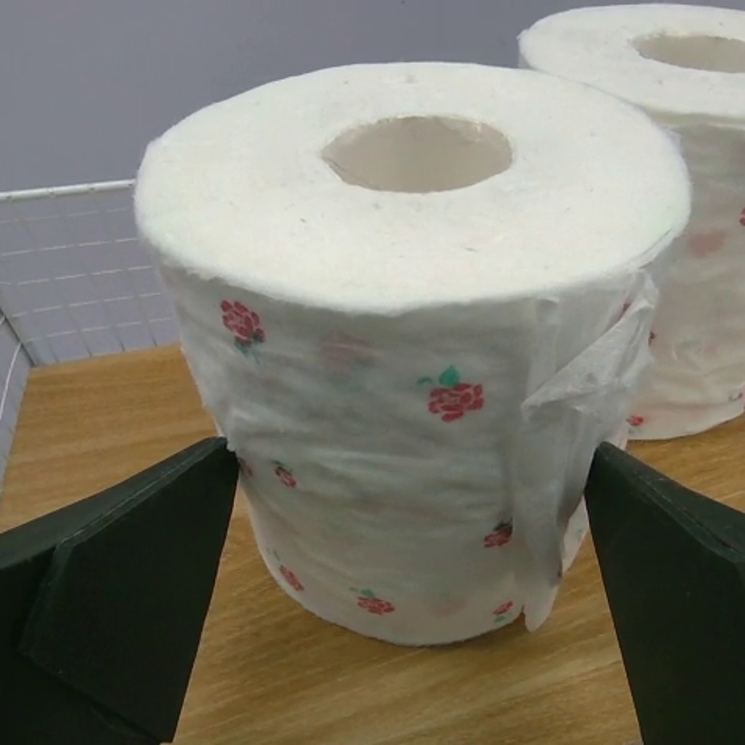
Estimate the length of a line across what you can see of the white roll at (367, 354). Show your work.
Physical span ≈ 13.2 cm
Opposite edges: (297, 598), (451, 64)
Span in the image = √((451 - 297)² + (598 - 64)²) = 556 px
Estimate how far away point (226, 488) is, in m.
0.140
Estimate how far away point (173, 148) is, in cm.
10.6
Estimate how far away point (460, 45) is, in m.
0.433
